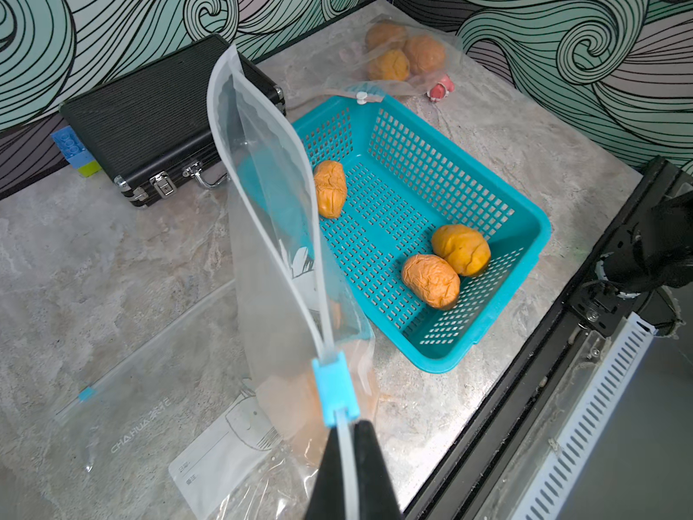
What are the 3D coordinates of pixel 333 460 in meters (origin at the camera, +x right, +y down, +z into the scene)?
(-0.003, 0.049, 0.074)

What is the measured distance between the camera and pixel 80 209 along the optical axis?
0.472m

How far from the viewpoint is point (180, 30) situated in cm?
52.9

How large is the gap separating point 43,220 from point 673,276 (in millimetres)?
889

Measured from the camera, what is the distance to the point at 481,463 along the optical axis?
36.1 centimetres

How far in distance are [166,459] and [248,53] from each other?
0.698m

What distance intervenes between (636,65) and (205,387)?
877 millimetres

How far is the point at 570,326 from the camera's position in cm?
43.6

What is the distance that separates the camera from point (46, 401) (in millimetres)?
366

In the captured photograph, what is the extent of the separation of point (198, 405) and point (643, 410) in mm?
601

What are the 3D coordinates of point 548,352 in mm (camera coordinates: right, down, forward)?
(295, 127, 419)

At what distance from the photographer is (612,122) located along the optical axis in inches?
23.73

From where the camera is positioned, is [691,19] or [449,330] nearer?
[449,330]

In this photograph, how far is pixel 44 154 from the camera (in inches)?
19.60

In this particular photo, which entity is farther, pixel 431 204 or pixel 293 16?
pixel 293 16

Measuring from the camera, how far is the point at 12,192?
49.5 centimetres

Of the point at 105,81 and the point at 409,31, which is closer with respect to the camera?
the point at 105,81
